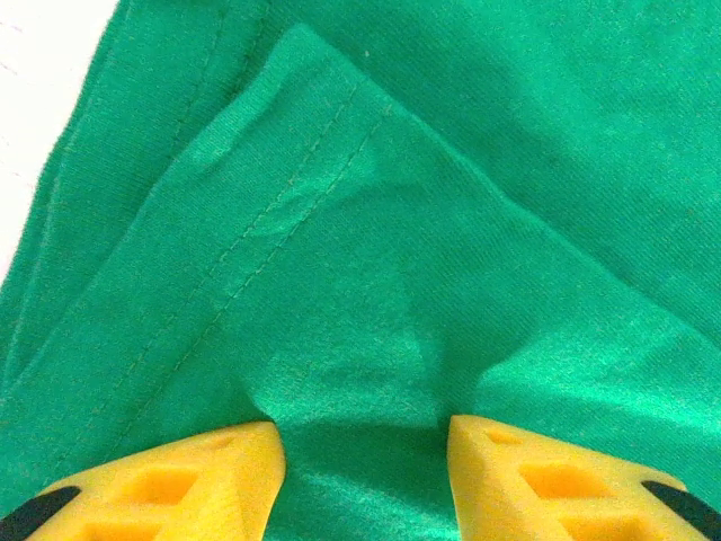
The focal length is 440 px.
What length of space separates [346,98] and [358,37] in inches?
0.40

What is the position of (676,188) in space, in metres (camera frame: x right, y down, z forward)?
(0.059, -0.015, 0.081)

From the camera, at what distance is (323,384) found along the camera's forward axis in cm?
8.4

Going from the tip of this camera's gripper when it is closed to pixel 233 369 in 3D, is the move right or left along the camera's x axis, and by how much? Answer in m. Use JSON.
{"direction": "left", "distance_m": 0.023}

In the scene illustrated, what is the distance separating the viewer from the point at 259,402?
83 millimetres

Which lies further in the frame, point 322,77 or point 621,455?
point 621,455

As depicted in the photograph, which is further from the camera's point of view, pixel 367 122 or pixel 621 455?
pixel 621 455

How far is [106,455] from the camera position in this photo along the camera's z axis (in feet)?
0.280

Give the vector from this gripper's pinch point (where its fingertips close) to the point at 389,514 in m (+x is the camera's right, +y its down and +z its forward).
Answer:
(0.007, 0.016, 0.000)

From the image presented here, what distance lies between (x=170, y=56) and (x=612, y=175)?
3.12 inches

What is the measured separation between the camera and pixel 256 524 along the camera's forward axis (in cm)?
8.2

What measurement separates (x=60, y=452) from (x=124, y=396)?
1.7 cm

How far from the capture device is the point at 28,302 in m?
0.078

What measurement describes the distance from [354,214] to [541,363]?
46 mm

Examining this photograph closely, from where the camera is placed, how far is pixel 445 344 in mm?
85

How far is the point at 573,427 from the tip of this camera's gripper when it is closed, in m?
0.046

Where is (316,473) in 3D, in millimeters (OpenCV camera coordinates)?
(-8, 41, 89)

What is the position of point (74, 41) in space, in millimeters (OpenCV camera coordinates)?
(-44, -37, 70)

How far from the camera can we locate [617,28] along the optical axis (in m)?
0.076

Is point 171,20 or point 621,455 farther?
point 621,455

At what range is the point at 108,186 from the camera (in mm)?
75

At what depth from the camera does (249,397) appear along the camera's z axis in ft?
0.272

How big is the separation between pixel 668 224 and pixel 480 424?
5.1 cm

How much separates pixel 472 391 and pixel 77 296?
0.251ft
